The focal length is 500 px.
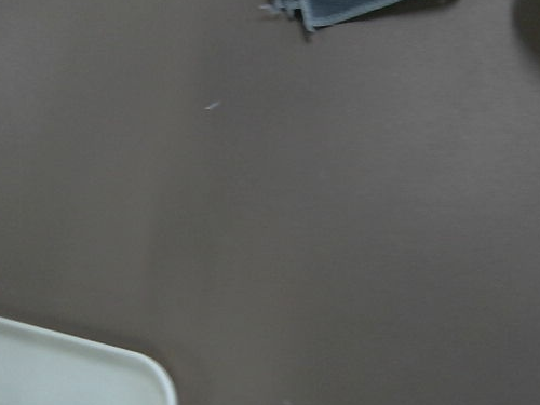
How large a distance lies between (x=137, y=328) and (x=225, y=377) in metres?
0.064

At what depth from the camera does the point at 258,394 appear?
0.285m

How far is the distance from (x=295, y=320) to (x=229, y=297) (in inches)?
1.69

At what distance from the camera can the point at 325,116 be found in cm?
32.7

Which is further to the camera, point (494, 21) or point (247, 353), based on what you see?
point (494, 21)

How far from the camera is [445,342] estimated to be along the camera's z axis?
0.274 meters

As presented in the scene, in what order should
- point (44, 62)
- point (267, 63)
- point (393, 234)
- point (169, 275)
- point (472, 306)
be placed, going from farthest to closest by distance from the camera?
point (44, 62)
point (267, 63)
point (169, 275)
point (393, 234)
point (472, 306)

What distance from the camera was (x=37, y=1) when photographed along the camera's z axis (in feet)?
1.328

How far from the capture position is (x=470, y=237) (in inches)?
11.31

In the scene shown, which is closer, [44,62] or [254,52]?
[254,52]

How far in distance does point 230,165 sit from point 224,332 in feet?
0.351

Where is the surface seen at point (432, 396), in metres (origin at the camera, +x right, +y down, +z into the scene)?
(0.089, 0.106, 0.267)

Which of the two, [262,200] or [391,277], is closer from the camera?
[391,277]

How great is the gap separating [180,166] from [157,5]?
0.435ft

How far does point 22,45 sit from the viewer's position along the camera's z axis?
39.5 cm

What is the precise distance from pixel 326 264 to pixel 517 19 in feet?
0.654

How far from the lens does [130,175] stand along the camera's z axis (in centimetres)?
34.3

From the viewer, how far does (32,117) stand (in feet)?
1.225

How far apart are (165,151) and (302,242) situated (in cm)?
11.5

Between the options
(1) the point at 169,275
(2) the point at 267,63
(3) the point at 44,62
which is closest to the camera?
(1) the point at 169,275

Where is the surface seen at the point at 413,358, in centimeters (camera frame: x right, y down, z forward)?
(8.0, 8.7, 27.5)

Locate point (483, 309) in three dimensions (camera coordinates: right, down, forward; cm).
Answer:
(11.9, 6.0, 27.5)

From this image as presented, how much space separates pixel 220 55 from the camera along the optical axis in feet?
1.169
